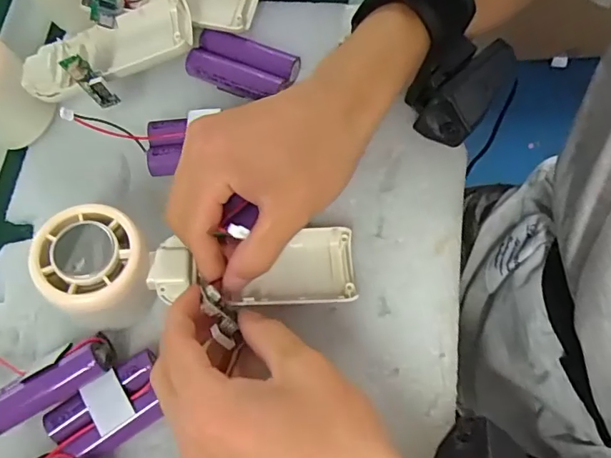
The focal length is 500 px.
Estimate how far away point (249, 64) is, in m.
0.314
